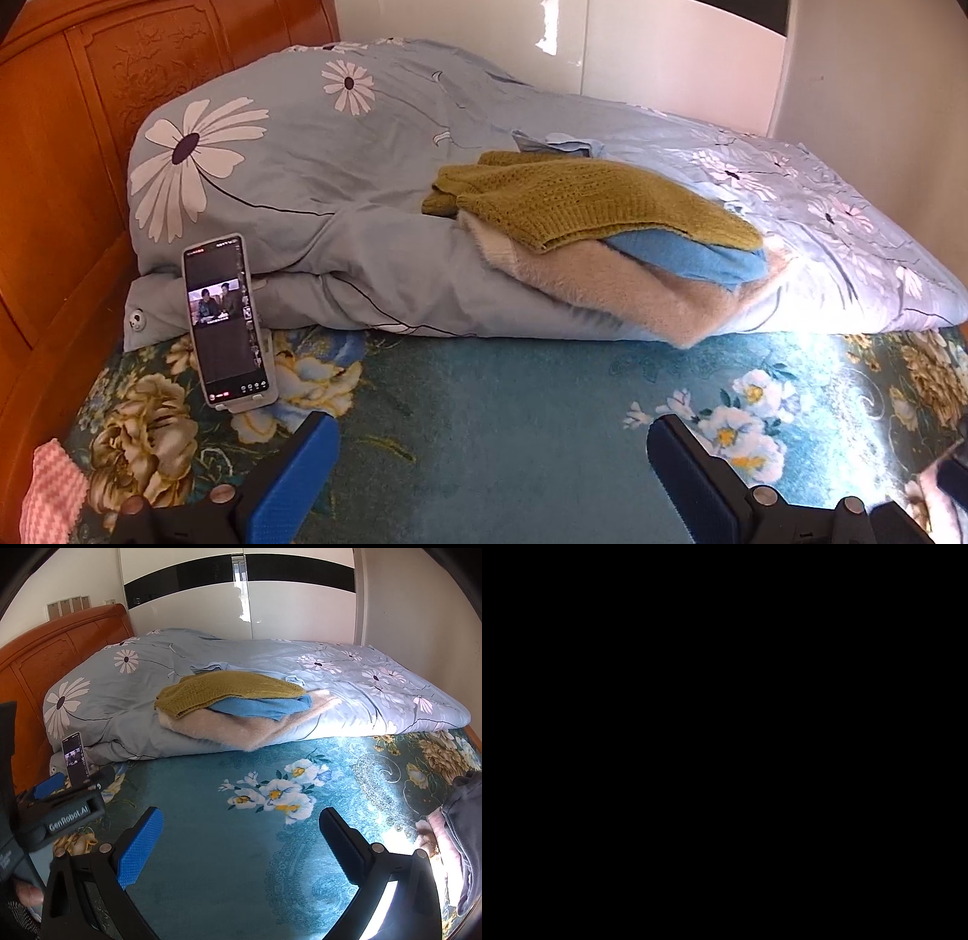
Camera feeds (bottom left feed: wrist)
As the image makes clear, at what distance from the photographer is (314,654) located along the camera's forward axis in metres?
0.833

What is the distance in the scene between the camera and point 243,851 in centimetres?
27.4

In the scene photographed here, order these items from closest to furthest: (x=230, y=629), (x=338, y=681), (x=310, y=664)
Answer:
(x=338, y=681) → (x=310, y=664) → (x=230, y=629)

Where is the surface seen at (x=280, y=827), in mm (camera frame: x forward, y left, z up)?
(297, -68, -126)

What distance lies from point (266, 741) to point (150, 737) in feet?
0.896

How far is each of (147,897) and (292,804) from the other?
31.8 cm

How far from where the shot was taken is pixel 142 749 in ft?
1.358

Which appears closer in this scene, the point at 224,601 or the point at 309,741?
the point at 309,741

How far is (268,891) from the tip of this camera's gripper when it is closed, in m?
0.199

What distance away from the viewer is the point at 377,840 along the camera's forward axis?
24.0 cm

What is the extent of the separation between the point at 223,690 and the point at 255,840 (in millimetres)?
311

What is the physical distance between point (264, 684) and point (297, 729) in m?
0.129

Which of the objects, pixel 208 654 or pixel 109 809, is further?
pixel 208 654

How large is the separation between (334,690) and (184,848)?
22.91 inches

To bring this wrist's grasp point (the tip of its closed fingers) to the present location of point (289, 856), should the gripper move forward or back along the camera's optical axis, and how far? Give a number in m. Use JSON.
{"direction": "forward", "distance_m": 0.129}

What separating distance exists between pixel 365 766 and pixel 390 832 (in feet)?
0.535

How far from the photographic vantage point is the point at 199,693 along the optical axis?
16.29 inches

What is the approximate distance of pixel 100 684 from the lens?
47.0 cm

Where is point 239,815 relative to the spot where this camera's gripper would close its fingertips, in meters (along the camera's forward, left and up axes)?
(0.195, 0.003, -0.074)

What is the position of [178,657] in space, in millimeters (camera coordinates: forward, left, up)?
(799, 312, 488)

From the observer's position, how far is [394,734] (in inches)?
15.82

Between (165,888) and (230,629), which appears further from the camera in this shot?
(230,629)

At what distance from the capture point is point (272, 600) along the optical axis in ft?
3.227

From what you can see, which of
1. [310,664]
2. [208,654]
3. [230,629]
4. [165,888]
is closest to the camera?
[165,888]

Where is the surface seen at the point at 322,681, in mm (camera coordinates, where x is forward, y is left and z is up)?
(560, -281, 248)

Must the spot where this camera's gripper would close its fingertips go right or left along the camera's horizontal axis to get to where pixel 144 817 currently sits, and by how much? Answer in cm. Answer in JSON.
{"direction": "left", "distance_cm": 5.8}

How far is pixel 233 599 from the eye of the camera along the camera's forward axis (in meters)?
0.988
